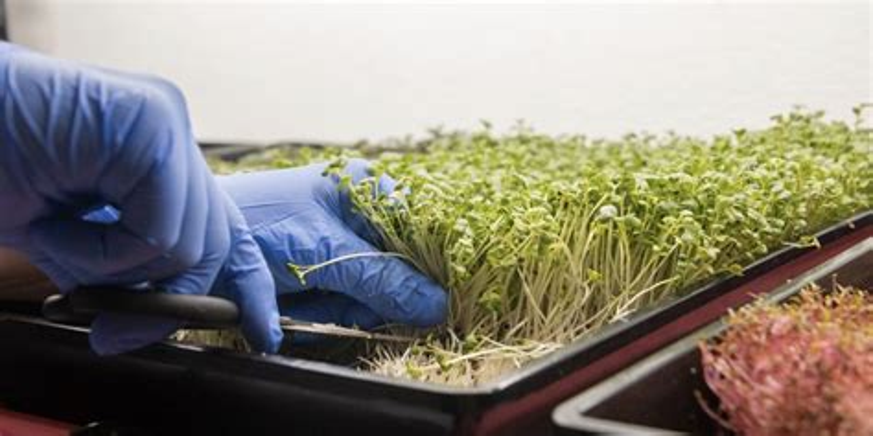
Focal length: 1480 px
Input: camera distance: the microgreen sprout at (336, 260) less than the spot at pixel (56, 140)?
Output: No.
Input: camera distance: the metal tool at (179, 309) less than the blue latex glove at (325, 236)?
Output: Yes.
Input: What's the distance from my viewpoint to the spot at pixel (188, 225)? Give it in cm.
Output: Maybe 70 centimeters.
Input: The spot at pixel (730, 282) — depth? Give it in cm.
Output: I'd estimate 79 centimeters.
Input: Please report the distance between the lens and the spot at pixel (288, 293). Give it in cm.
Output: About 83 centimeters from the camera.
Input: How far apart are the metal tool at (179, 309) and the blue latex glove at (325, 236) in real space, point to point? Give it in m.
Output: Straight line: 0.13 meters.
